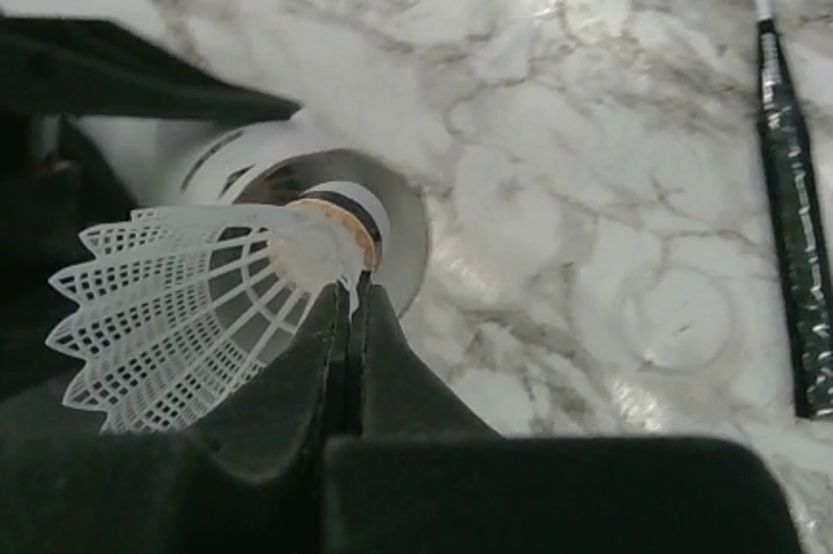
the racket handle longest dimension: 0.207 meters.
the racket handle z distance from camera: 0.381 meters.
estimated width of the racket handle: 0.024 meters.
